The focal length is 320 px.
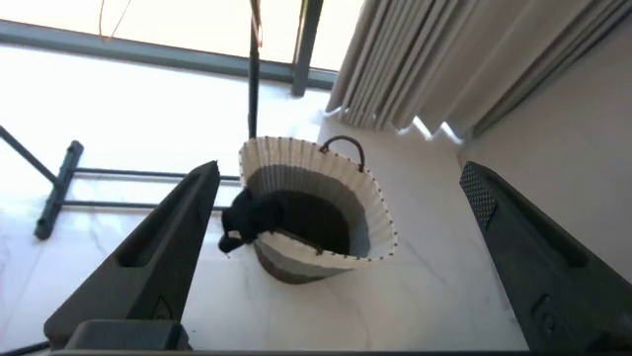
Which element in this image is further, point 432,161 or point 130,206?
point 432,161

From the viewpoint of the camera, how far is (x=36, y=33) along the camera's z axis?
1.243 m

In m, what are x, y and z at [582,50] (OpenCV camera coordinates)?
(0.976, -0.460, 1.153)

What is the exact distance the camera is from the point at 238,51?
4.658 feet

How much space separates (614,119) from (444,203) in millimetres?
674

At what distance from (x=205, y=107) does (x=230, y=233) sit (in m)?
0.773

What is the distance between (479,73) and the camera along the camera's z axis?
1.312 m

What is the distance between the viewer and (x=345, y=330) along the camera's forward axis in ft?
3.798

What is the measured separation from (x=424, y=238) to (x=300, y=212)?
59.0cm

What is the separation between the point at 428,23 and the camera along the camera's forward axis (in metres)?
1.124

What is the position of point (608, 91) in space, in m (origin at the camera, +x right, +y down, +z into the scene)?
(0.989, -0.287, 1.062)

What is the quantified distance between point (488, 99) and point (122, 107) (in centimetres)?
156.6

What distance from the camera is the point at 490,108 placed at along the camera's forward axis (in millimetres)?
1430

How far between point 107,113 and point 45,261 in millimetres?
585

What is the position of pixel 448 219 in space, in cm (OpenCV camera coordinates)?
(61.7, 19.4, 146.9)

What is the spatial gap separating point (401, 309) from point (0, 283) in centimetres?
133.0

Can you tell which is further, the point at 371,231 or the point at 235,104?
the point at 235,104

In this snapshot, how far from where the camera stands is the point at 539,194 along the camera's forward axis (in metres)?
1.239

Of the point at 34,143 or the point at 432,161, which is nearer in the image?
the point at 34,143

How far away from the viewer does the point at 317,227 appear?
1.191 metres

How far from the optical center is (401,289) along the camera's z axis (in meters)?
1.276
